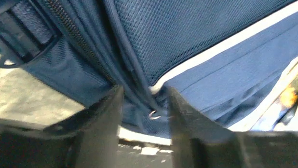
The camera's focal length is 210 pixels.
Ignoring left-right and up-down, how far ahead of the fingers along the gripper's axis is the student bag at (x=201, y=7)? 0.034 m more.
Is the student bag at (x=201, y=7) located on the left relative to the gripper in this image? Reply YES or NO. NO
